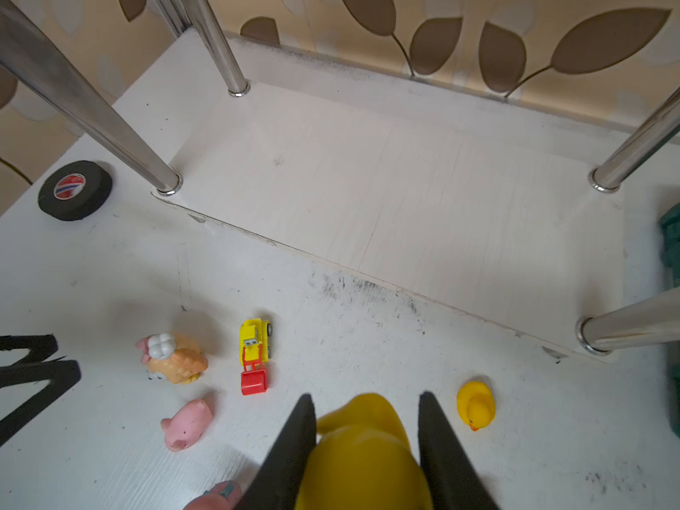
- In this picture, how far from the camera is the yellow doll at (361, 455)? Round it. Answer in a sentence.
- The distance from the camera to the yellow doll at (361, 455) is 3 in.
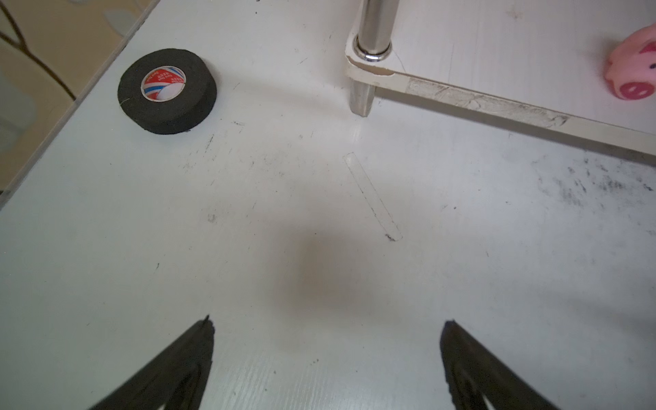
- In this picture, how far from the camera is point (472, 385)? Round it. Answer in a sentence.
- The distance from the camera to point (472, 385) is 3 in.
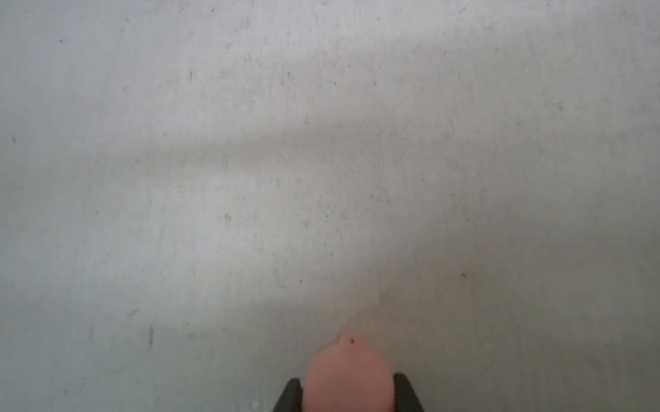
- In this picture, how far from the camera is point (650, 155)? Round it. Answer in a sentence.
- The distance from the camera to point (650, 155) is 4 in.
